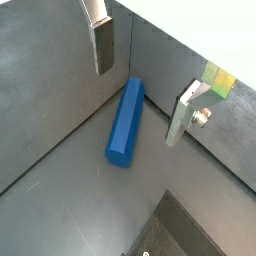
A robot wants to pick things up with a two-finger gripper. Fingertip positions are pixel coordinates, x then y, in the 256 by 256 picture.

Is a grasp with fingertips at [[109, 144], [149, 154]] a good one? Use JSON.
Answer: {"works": false, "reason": "off_balance"}

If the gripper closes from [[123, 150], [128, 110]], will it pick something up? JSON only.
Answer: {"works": false, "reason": "too_narrow"}

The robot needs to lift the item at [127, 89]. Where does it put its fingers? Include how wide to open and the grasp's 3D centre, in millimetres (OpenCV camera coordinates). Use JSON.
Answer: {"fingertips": [[111, 118], [143, 126]], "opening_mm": 71, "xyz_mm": [6, -11, 339]}

